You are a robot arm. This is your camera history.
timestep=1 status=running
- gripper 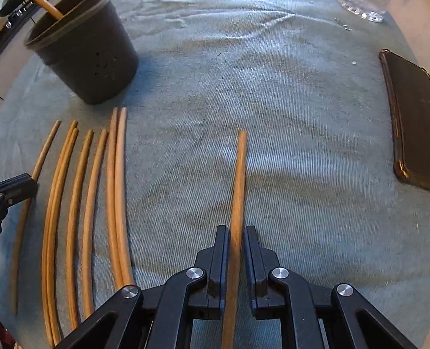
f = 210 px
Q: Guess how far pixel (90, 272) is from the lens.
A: 5.1in
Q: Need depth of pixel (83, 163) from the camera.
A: 6.1in
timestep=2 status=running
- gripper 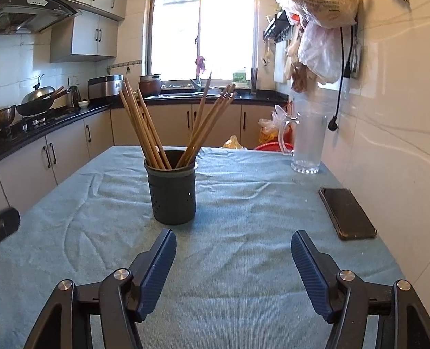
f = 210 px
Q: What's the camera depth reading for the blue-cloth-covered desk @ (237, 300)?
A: 8.1in
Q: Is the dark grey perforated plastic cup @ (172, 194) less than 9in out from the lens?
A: No
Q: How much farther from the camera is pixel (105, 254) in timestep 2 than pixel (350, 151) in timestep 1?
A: 5.0in
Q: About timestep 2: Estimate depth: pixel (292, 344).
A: 5.8in
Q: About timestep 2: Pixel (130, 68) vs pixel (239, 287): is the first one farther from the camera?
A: Yes
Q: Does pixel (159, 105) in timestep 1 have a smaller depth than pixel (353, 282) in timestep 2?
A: No
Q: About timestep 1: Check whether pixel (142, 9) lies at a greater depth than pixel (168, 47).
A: Yes
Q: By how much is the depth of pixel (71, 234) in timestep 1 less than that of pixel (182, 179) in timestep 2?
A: 6.4in
